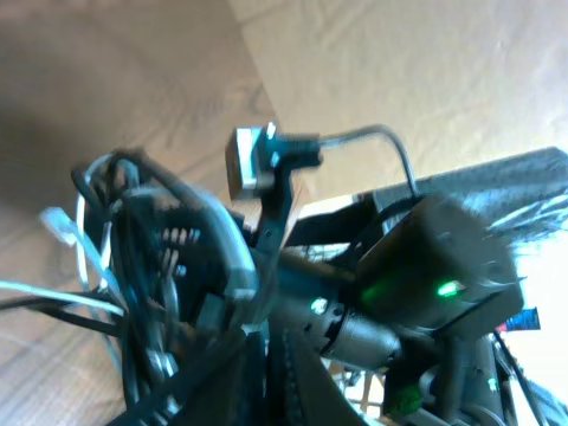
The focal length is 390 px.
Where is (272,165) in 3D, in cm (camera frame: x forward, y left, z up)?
(23.2, 0.7, 2.9)

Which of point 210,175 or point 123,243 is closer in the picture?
point 123,243

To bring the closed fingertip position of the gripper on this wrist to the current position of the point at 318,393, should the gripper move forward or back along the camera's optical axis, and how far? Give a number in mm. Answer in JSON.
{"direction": "back", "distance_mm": 31}

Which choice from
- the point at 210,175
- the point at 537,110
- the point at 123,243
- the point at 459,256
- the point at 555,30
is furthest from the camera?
the point at 537,110

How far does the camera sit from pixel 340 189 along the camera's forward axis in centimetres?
86.4

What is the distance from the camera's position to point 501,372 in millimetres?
243

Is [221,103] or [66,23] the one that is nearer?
[66,23]

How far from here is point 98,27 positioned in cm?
43.2

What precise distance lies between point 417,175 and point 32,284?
699mm

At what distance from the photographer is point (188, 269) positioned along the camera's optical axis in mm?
189

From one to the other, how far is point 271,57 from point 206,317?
0.675m

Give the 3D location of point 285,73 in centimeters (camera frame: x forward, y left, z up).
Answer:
(76.1, -0.3, 27.5)

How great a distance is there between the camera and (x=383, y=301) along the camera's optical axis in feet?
0.654

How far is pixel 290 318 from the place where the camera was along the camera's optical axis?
202 mm

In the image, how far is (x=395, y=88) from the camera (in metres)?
0.718

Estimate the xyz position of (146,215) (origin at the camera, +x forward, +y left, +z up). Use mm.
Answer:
(199, 73, -2)

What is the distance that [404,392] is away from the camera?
221 millimetres

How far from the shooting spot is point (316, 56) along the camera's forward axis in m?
0.727

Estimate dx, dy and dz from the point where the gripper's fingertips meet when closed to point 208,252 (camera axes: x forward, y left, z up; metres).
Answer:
(0.094, 0.032, 0.014)

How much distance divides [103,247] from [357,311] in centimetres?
14.3

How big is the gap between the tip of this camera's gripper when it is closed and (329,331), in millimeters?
124

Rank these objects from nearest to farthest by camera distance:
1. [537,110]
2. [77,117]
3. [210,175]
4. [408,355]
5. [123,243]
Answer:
[123,243]
[408,355]
[77,117]
[210,175]
[537,110]

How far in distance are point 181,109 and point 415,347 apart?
444mm

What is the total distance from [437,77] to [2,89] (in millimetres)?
647

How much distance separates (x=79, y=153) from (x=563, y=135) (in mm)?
761

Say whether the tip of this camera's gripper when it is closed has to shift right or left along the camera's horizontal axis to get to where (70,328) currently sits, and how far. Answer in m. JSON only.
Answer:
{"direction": "left", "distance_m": 0.187}
